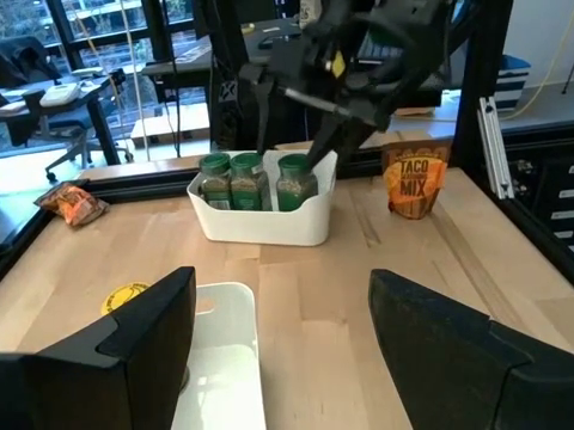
1. I'd like to know the width of the green-lid jar at (297, 183).
(A) 5.2 cm (B) 11.1 cm
(A) 5.2 cm
2. Give the 3D distance separating the green-lid jar at (297, 183) and the taco mix packet at (416, 159).
(A) 9.1 cm (B) 15.6 cm (C) 26.7 cm
(B) 15.6 cm
